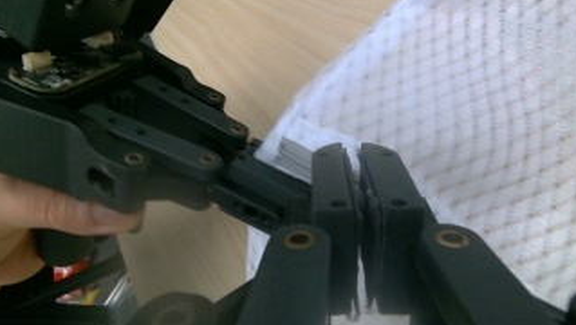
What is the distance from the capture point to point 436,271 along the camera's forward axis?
60mm

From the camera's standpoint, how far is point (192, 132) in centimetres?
13.7

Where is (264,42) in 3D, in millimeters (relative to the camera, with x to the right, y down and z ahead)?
(-15, -80, 262)

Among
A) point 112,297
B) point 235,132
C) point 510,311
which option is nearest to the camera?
point 510,311

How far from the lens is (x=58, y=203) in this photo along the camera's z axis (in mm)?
125

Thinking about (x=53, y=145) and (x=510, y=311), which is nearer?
(x=510, y=311)

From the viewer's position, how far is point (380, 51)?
0.446 ft

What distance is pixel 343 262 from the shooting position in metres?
0.07

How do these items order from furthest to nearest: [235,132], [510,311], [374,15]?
[374,15]
[235,132]
[510,311]

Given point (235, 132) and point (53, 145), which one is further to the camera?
point (235, 132)

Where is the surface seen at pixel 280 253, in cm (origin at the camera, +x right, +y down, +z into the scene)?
(-0.1, 1.5, 6.5)

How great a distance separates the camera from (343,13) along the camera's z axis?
22.0cm

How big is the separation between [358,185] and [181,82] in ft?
0.29

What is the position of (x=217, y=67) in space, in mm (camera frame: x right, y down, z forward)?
(-51, -70, 291)

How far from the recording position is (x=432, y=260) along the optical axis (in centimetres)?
6.1

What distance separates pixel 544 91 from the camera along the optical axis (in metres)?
0.13

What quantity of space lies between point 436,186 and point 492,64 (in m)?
0.05

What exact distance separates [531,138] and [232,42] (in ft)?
0.71

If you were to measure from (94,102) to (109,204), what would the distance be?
3.4 centimetres

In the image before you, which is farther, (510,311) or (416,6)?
(416,6)

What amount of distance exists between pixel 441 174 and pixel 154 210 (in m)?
0.21

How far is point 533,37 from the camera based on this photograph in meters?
0.13

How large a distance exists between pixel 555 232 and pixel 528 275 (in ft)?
0.05
